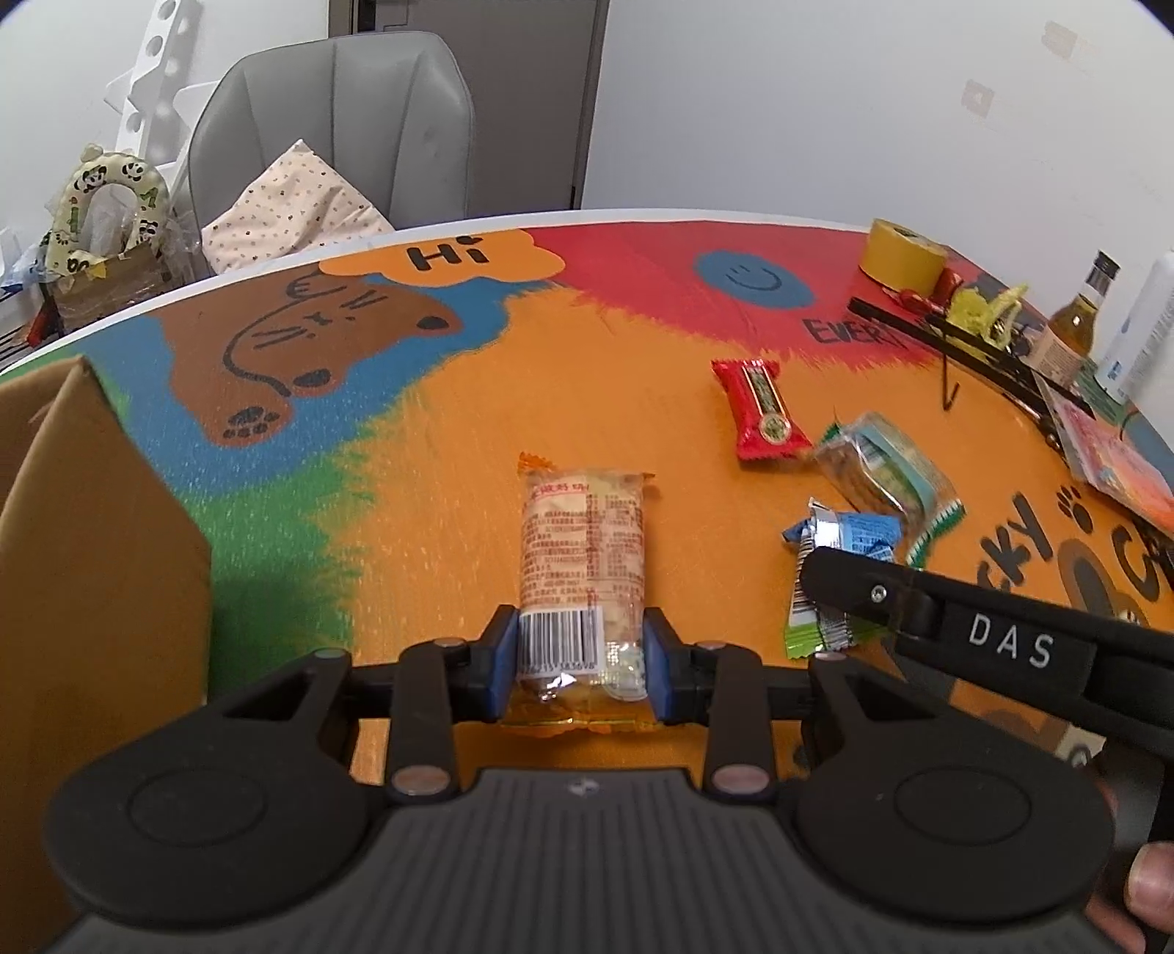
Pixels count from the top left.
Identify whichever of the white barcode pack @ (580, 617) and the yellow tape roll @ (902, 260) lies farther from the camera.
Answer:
The yellow tape roll.
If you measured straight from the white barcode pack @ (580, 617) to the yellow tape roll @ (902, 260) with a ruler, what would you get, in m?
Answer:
About 0.439 m.
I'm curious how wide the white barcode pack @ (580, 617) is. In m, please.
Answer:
About 0.034 m.
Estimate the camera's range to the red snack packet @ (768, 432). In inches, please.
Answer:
About 8.8 in.
